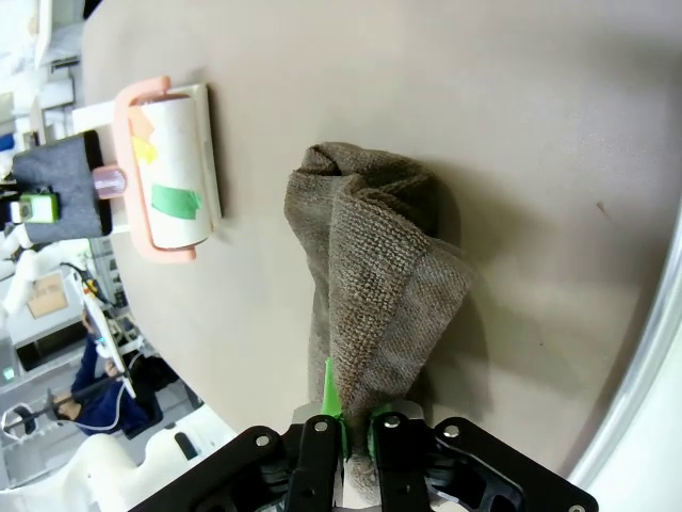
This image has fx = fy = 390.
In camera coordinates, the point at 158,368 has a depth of 236cm.
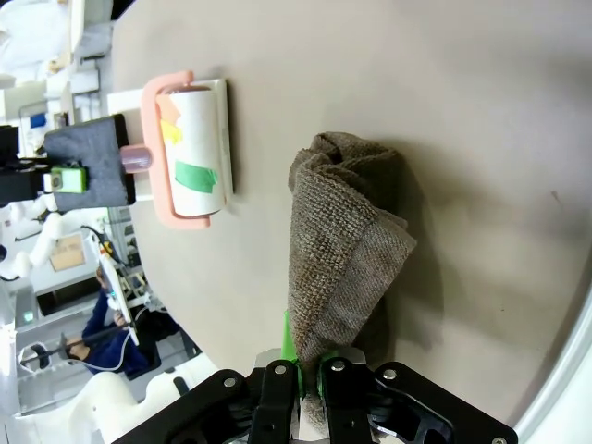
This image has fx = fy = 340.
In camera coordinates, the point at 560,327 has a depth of 12cm.
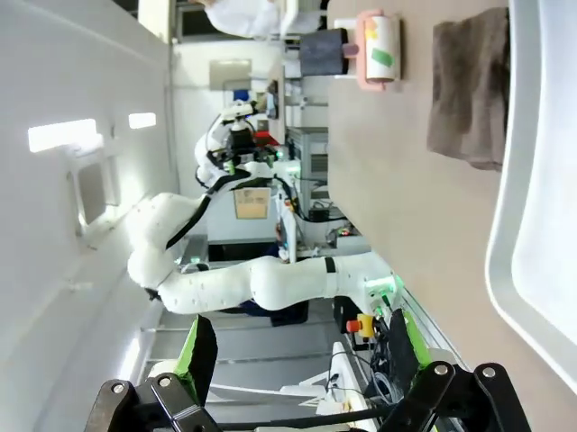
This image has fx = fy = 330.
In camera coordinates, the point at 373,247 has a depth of 66cm.
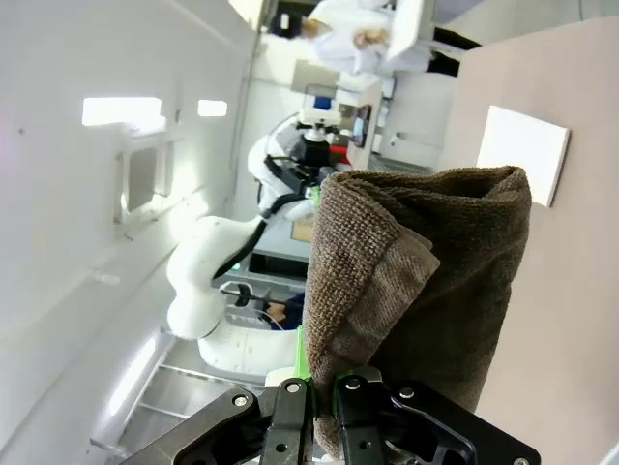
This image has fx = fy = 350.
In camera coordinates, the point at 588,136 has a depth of 31cm.
